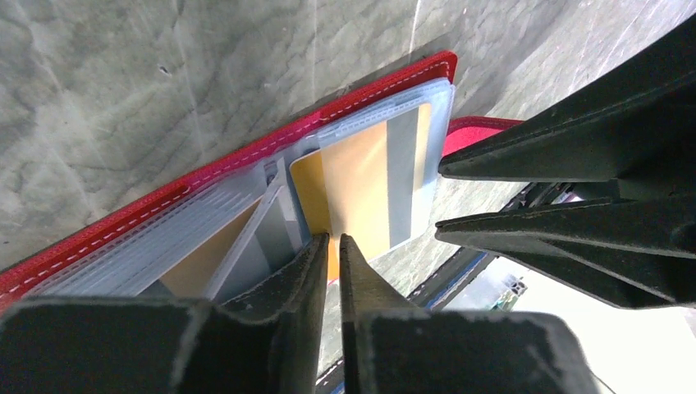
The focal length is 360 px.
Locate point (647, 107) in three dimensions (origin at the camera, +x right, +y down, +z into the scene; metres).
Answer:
(0.089, -0.027, 0.104)

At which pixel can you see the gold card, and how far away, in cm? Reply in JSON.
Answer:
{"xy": [353, 185], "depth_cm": 13.2}

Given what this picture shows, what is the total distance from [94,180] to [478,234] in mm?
120

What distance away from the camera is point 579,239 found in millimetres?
108

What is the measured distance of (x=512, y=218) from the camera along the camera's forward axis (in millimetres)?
122

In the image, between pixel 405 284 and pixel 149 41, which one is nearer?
pixel 149 41

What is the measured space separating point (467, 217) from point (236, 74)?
3.77 inches

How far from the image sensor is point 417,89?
122 millimetres

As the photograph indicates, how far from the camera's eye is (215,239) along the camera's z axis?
0.097 m

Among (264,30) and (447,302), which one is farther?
(447,302)

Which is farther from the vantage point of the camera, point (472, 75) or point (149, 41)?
point (472, 75)

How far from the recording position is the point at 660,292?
0.116 m

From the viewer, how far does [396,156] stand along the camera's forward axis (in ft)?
0.438

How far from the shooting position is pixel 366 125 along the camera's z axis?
11.6 centimetres

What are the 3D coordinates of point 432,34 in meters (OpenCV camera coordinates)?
(0.030, -0.057, 0.122)

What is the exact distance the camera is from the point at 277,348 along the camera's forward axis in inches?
2.41

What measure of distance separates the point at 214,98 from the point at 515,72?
15.3 centimetres

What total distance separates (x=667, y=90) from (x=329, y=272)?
13.7 cm
